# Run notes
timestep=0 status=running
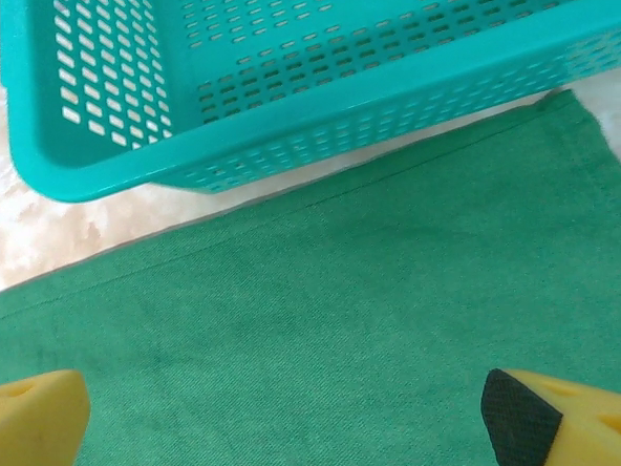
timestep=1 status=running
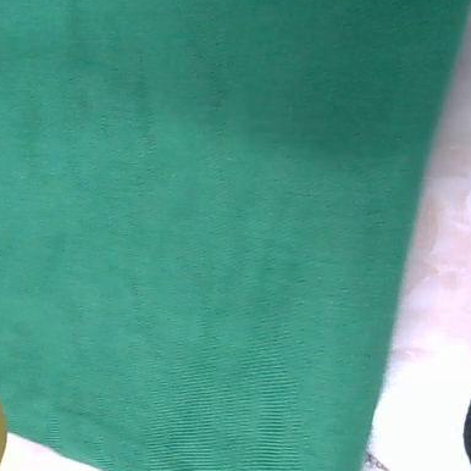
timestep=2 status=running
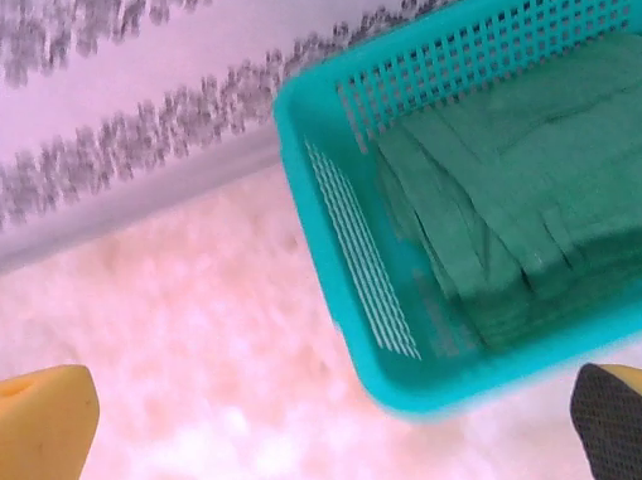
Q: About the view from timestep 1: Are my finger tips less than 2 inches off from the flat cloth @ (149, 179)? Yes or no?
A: no
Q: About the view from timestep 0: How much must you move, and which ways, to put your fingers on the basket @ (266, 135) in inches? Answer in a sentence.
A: To touch the basket @ (266, 135), the robot must shift its gripper 0.3 inches left, 1.6 inches up and 2.9 inches forward.
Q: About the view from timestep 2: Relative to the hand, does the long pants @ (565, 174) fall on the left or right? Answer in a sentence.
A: Relative to my fingers, the long pants @ (565, 174) is on my right.
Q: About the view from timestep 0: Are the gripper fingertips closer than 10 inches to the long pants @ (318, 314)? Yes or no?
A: yes
